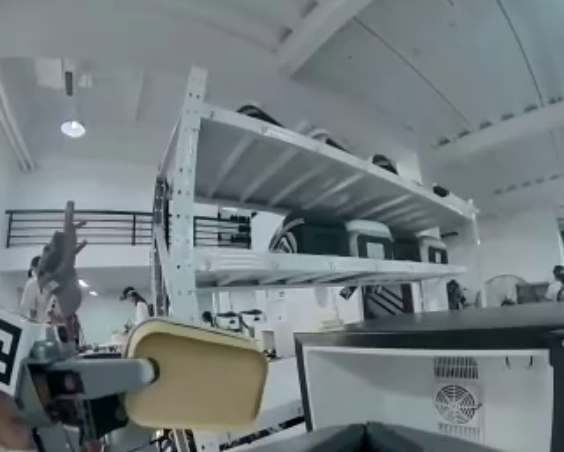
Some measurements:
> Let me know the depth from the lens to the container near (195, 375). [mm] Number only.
260
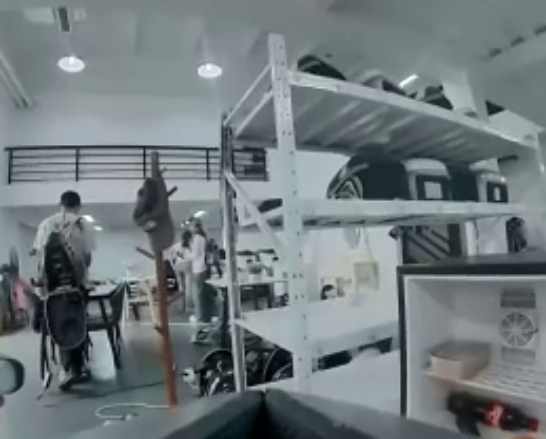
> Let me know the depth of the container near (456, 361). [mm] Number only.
612
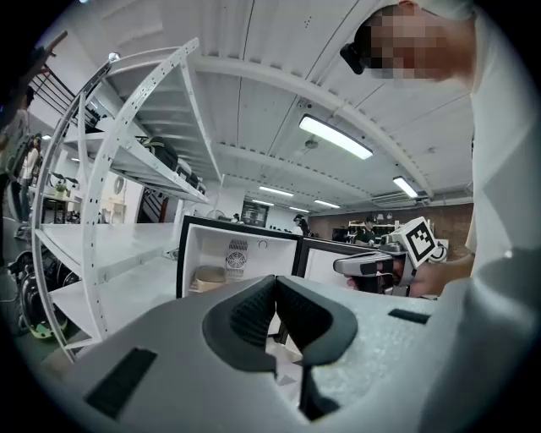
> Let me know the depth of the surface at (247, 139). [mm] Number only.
2390
